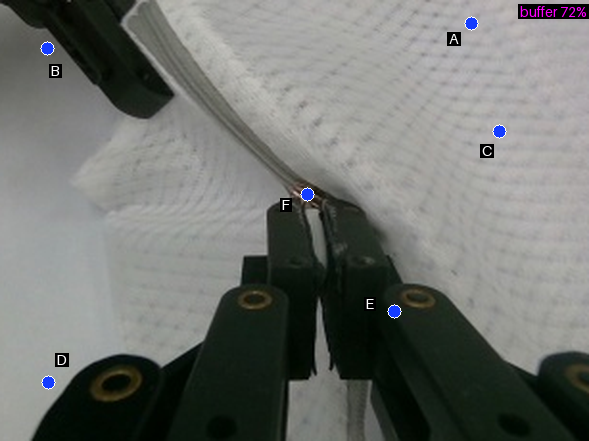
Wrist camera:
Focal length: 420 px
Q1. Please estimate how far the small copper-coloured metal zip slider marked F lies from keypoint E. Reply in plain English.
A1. Just about 4.6 centimetres.

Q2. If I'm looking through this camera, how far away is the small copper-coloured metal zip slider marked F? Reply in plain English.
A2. That's 10.8 centimetres.

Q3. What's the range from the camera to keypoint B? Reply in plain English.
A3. Keypoint B sits about 23.1 centimetres away.

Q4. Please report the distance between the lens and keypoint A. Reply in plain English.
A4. Estimated at 15.6 centimetres.

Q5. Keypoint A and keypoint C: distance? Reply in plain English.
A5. They're about 4.8 centimetres apart.

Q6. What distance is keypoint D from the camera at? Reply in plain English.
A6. Looks like 14.8 centimetres.

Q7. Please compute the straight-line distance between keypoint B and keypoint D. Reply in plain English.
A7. That's roughly 18.3 centimetres.

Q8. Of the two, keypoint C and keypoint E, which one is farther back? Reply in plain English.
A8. Probably keypoint C.

